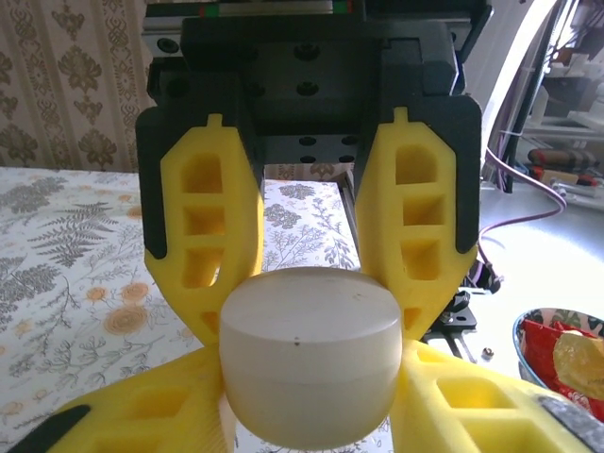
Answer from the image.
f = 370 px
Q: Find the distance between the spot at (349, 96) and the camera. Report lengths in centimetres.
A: The camera is 11.3 centimetres from the spot at (349, 96).
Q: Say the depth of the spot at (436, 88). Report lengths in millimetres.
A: Somewhere near 92 millimetres.
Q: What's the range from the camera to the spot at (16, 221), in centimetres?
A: Estimated at 49.3 centimetres.
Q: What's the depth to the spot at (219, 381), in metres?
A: Close to 0.075 metres.
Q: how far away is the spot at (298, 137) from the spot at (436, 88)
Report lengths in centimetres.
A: Estimated: 5.2 centimetres.
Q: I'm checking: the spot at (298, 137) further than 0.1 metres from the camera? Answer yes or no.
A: Yes
